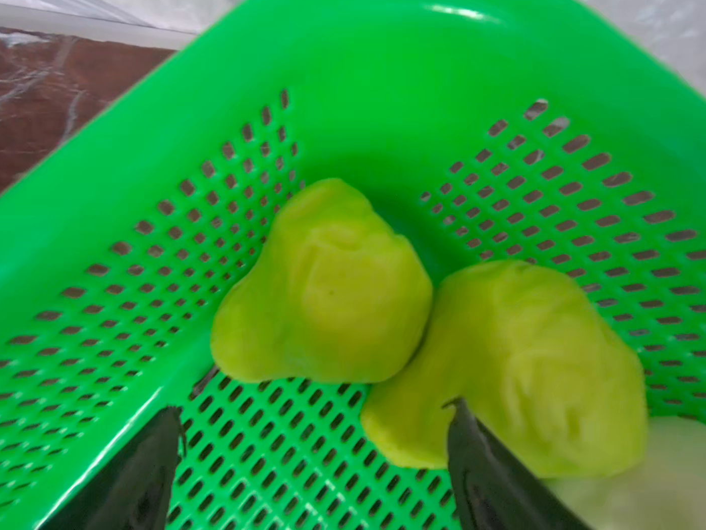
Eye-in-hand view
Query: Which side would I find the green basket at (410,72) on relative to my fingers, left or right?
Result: right
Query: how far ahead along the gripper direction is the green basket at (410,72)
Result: about 4.9 centimetres
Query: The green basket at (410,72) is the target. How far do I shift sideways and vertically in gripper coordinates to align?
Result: 2.9 centimetres right, 8.1 centimetres up
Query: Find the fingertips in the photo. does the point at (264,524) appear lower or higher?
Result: lower
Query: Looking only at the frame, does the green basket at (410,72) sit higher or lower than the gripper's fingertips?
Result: higher
